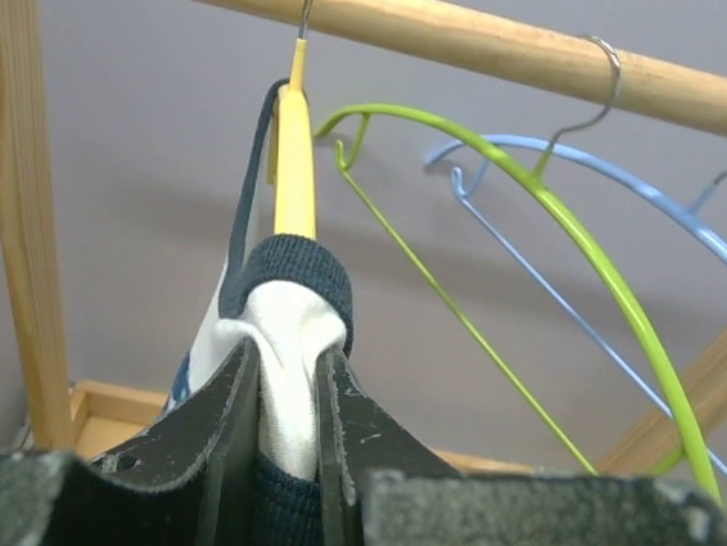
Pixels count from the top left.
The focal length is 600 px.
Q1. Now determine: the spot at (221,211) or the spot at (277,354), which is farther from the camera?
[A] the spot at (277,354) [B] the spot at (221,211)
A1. B

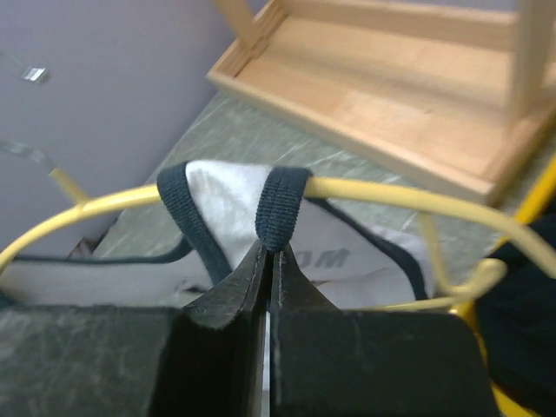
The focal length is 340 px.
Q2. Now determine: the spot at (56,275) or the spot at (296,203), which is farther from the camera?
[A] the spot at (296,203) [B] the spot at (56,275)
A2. B

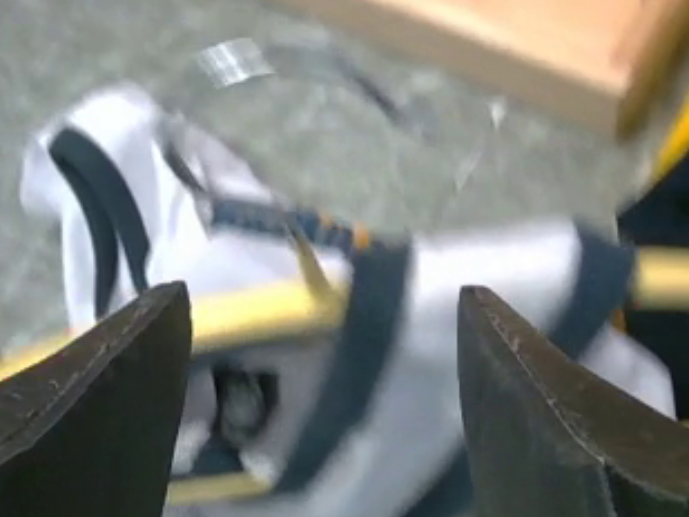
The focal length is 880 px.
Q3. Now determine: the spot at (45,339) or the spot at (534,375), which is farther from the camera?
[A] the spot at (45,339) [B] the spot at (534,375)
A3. A

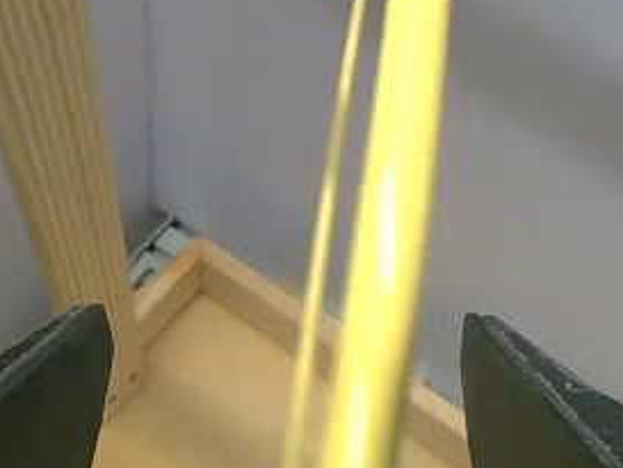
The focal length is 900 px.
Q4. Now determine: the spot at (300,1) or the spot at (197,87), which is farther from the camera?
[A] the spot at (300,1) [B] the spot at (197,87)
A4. B

